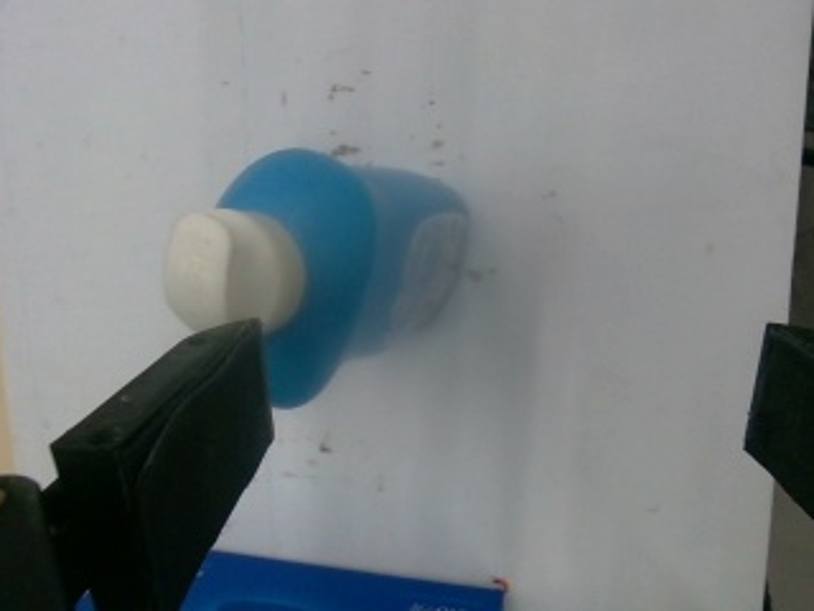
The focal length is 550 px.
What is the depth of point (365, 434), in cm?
33.9
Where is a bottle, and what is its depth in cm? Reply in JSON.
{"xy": [321, 253], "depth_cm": 14.7}
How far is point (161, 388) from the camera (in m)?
0.07
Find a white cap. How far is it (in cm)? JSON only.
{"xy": [235, 263], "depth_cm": 12.3}
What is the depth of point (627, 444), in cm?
30.8
